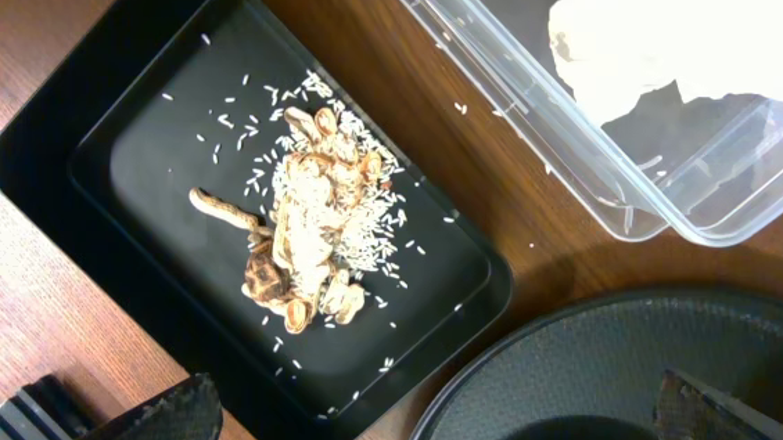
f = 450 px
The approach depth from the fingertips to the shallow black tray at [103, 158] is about 21.3 centimetres.
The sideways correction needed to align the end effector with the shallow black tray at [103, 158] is 22.1 centimetres left.
